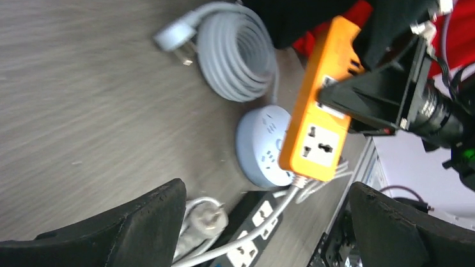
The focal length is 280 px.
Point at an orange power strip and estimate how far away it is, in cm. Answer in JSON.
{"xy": [317, 132], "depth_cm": 26.0}
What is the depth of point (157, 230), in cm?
11.1
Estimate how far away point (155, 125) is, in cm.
26.2
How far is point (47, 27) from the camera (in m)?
0.203
